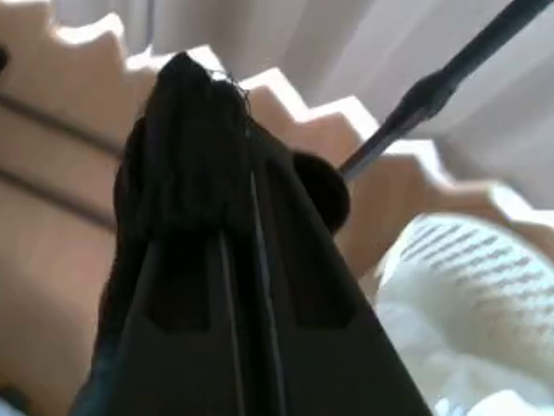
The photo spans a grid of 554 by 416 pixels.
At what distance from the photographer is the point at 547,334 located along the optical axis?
120.0cm

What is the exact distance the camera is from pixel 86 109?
130.0 centimetres

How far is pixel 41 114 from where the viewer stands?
126.6 centimetres

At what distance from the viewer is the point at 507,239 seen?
1.120 metres

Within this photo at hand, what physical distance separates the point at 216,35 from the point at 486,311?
83.6 cm

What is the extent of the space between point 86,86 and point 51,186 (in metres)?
0.263

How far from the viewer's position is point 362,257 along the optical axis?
1375 millimetres

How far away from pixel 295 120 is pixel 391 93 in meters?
0.256

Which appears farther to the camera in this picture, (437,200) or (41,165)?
(437,200)

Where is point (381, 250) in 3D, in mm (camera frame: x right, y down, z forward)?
(234, 94, 1391)

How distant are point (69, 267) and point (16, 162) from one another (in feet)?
0.894

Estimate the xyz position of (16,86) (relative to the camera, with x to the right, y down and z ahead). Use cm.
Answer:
(-61.6, -28.7, 127.0)

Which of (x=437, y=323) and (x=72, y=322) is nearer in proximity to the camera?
(x=72, y=322)

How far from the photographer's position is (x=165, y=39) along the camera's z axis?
4.185 ft

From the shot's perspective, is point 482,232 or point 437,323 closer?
point 482,232

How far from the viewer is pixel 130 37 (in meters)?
1.265

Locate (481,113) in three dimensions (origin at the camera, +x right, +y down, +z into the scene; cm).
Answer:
(39.2, -18.8, 118.7)

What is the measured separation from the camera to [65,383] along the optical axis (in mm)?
1135

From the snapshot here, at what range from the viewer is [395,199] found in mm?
1437

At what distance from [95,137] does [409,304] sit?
2.674 feet

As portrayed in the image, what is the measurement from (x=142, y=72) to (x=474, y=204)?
870 millimetres
